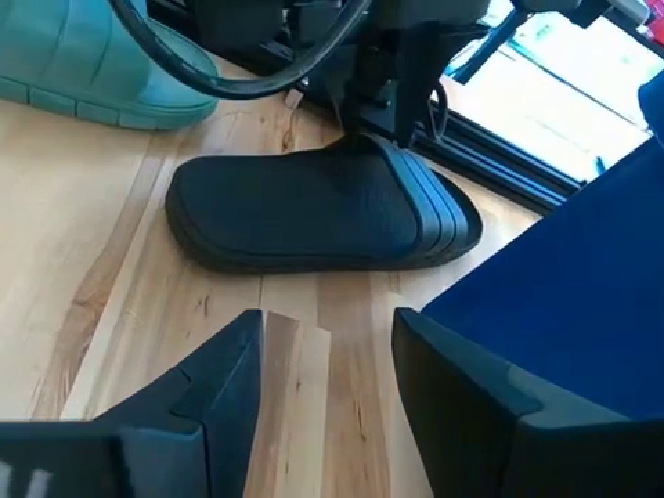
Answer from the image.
Q1. Checking alignment with the sage green slide seen at (47, 54): does the arm go left or right?
A1. left

Q2. Is the arm lined up on the black wide-strap slide seen at (345, 206), give or take 30 millimetres?
A2. no

Q3. wrist view, how much up or down to line the jaws with the sage green slide seen at (47, 54)?
A3. 74 millimetres up

Q4. Moving forward 150 millimetres along where it's aimed, does the hand stay short of the sage green slide seen at (47, 54)?
A4. yes

